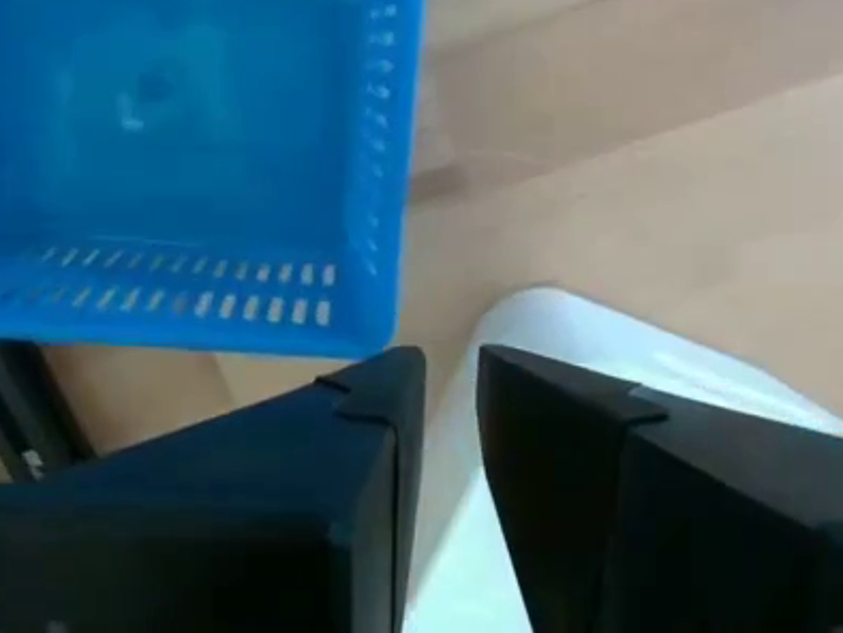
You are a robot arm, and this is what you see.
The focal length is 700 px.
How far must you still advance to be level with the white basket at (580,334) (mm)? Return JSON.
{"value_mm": 118}
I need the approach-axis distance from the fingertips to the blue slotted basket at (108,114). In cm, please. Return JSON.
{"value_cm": 12.8}
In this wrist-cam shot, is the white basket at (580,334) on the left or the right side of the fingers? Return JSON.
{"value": "right"}
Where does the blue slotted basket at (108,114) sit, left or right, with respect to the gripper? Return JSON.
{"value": "left"}
